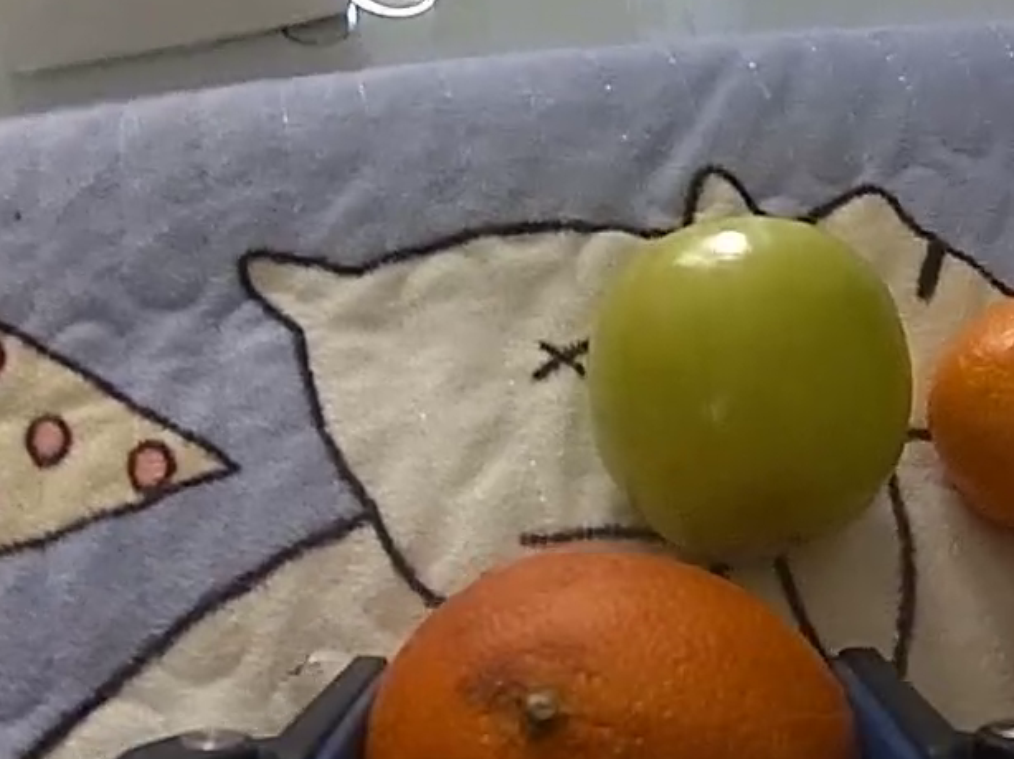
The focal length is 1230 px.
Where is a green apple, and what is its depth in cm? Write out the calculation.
Pixel: (750, 357)
Edges: (727, 218), (774, 551)
Size in pixels = √((774 - 727)² + (551 - 218)²) = 336 px
True size ≈ 4.8 cm
Depth = focal length × true size / size in pixels = 1230 × 4.8 / 336 = 17.6 cm
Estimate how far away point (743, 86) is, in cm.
24.3
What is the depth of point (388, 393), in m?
0.20
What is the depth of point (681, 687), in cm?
11.6
